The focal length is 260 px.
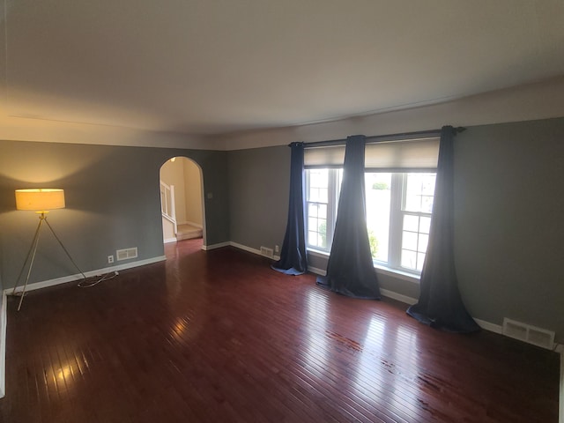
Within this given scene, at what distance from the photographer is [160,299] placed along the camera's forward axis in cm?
369

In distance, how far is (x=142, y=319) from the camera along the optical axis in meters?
3.18

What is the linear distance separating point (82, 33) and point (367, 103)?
8.46 ft

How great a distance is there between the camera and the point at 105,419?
1.88 m

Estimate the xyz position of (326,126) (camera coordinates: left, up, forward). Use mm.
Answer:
(-698, 1333, 4148)

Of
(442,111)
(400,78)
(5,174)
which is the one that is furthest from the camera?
(5,174)

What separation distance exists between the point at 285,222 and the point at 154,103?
2.96 meters

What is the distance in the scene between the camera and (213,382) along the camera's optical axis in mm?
2234

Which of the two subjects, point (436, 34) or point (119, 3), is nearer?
point (119, 3)

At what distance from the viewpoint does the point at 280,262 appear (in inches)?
193

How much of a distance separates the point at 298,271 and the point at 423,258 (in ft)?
6.62

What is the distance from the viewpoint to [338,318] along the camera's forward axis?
321cm

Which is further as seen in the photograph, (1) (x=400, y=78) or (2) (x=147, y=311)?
(2) (x=147, y=311)

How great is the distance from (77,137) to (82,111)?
3.79ft

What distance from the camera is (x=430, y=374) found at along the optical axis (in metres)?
2.31

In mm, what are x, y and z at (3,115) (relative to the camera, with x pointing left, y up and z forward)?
(3646, 1254, 3471)

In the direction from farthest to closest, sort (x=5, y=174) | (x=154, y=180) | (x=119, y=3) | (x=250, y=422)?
(x=154, y=180)
(x=5, y=174)
(x=250, y=422)
(x=119, y=3)

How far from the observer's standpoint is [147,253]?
5.08 meters

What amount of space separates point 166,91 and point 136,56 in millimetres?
745

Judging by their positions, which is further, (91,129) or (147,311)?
(91,129)

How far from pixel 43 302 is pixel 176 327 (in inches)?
82.3

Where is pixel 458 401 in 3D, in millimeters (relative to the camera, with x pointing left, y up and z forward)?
(-1360, -1462, 2037)

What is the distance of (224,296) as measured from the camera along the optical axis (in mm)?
3787
